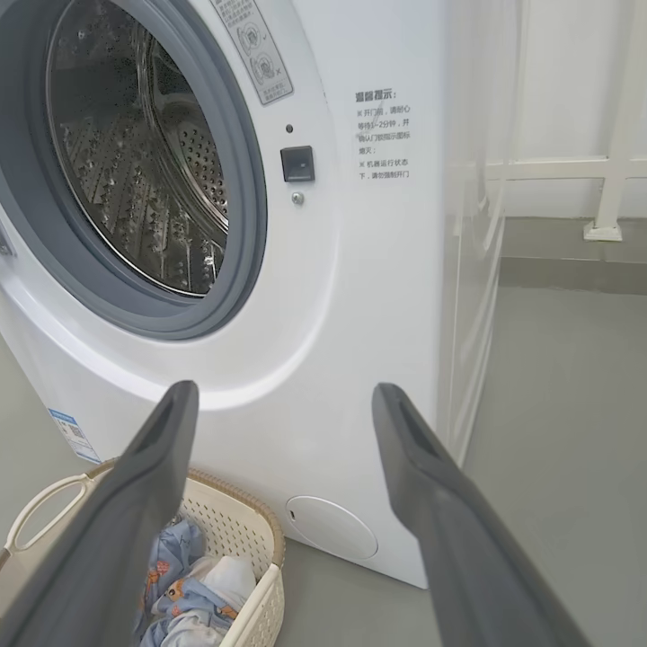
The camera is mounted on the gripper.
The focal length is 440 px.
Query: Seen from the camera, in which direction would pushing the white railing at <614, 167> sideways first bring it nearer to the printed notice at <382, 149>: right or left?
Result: Left.
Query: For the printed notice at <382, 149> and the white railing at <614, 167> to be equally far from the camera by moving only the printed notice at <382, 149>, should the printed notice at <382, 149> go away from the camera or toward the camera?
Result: Away from the camera.
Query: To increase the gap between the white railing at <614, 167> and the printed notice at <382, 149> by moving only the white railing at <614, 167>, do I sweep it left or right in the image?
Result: Right.
